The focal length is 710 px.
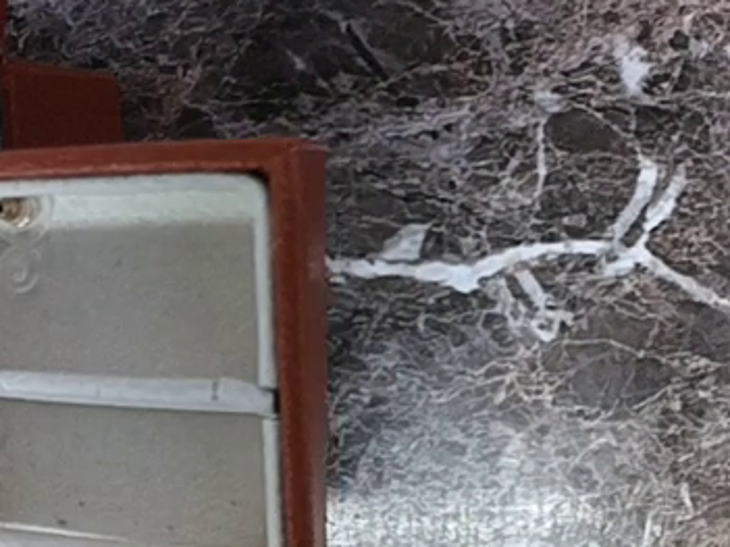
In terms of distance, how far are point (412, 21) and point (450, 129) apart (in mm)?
29

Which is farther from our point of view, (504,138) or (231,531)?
(504,138)

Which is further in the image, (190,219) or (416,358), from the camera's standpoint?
(416,358)

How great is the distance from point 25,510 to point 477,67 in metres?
0.140

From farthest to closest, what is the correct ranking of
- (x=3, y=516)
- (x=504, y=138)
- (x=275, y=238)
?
(x=504, y=138), (x=3, y=516), (x=275, y=238)

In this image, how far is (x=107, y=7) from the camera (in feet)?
0.564

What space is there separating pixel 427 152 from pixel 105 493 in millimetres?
117

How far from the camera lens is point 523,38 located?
0.170 m

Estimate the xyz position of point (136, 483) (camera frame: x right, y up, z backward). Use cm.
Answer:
(-3.0, -2.8, -8.9)

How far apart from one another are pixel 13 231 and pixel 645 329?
0.515 feet

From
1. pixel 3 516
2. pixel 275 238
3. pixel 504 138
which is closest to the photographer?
pixel 275 238

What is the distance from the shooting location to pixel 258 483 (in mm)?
85

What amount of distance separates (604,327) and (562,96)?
61mm

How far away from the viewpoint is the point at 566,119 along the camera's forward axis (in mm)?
173

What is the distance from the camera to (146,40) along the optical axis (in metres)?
0.173

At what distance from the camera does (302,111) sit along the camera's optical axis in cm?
17.6

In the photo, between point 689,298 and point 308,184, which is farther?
point 689,298

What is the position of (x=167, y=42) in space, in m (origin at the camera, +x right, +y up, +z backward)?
(-0.051, 0.060, -0.173)

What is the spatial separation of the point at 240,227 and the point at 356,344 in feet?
0.354

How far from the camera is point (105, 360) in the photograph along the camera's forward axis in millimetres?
86

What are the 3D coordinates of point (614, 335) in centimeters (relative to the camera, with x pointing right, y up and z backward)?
(6.7, -1.7, -18.3)

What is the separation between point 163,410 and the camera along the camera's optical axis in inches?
3.09

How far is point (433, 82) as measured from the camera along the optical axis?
0.173 m
